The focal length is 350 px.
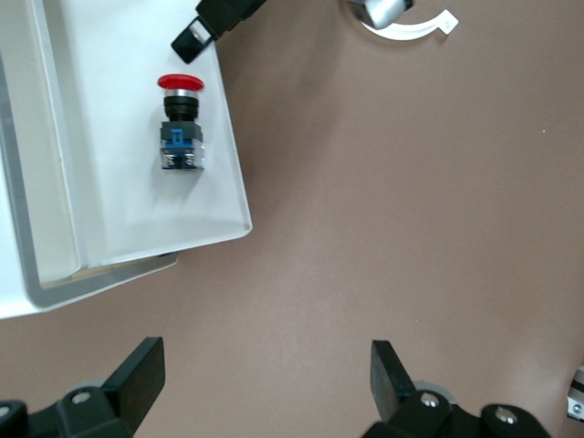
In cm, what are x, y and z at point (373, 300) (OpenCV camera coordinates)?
(10.7, 10.8, 47.4)

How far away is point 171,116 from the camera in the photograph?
0.991 ft

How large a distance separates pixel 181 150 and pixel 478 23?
47.1 cm

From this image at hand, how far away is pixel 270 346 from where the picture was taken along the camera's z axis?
465 millimetres

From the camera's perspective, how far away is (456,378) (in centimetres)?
47.4

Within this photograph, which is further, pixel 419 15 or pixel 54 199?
pixel 419 15

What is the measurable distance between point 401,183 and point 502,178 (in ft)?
0.478

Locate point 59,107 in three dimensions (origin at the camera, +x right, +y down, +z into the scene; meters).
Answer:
(-0.154, -0.074, 0.229)

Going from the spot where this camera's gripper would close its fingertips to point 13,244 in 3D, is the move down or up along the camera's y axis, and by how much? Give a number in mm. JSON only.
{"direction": "up", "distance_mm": 48}

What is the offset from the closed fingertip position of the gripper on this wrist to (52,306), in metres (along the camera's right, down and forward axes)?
(-0.118, -0.014, 0.022)

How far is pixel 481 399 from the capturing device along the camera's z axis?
474mm

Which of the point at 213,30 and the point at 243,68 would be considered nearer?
the point at 213,30

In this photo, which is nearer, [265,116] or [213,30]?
[213,30]

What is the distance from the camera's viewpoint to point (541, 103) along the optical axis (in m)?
0.499

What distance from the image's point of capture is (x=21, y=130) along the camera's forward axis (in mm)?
193

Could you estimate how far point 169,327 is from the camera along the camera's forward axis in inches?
18.12

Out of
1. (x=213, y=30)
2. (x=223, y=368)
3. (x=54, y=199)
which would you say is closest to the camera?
(x=54, y=199)

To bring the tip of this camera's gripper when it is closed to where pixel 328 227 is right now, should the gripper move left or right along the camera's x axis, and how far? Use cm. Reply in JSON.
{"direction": "right", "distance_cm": 5.7}

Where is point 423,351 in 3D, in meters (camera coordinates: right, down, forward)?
(0.175, 0.177, 0.474)

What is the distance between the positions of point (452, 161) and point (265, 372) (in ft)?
1.256

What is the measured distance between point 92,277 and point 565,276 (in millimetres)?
574

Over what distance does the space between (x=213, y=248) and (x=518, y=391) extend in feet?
1.498

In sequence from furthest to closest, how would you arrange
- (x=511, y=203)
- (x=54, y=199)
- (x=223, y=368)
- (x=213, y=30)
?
(x=511, y=203) > (x=223, y=368) > (x=213, y=30) > (x=54, y=199)

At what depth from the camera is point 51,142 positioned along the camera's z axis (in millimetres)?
217

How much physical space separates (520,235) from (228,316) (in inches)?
16.38

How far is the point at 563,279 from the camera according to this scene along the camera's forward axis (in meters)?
0.488

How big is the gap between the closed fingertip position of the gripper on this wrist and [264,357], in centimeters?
32.5
